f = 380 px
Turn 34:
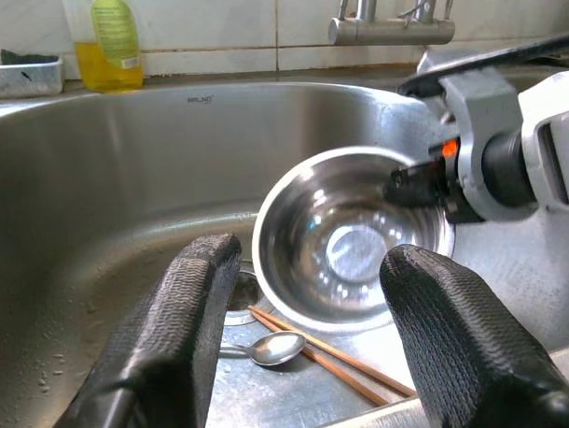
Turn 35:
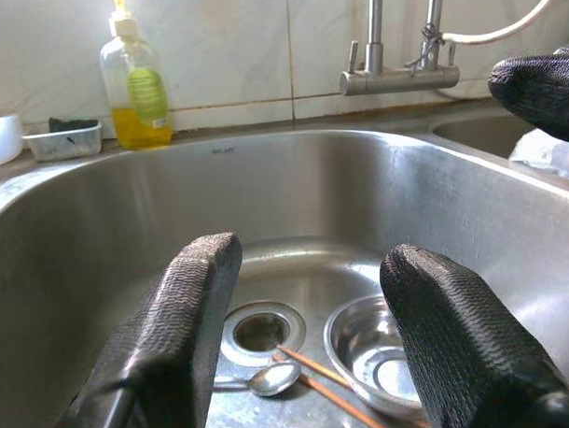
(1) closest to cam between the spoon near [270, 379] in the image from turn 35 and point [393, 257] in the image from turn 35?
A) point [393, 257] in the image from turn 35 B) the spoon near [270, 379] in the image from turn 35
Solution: A
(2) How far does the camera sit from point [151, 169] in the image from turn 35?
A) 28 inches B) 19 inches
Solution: B
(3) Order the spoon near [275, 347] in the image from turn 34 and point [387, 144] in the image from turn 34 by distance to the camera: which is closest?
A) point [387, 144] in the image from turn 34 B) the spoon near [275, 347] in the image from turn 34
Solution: B
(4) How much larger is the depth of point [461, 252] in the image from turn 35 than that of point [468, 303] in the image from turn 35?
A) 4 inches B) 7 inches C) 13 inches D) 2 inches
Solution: C
